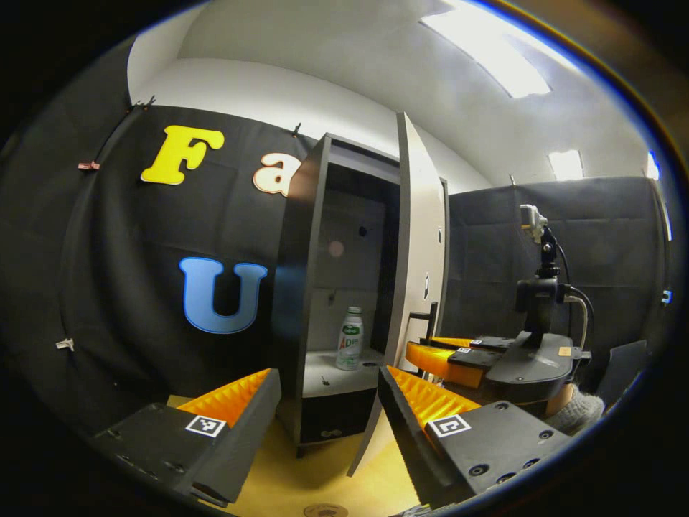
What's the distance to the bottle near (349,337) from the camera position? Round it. 0.58 m
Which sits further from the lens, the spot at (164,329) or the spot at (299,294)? the spot at (164,329)
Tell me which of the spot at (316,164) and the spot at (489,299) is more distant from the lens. the spot at (489,299)
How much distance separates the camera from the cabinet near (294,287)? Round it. 0.47 m
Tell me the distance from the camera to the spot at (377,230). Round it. 0.86 m
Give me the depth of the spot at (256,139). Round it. 0.85 m
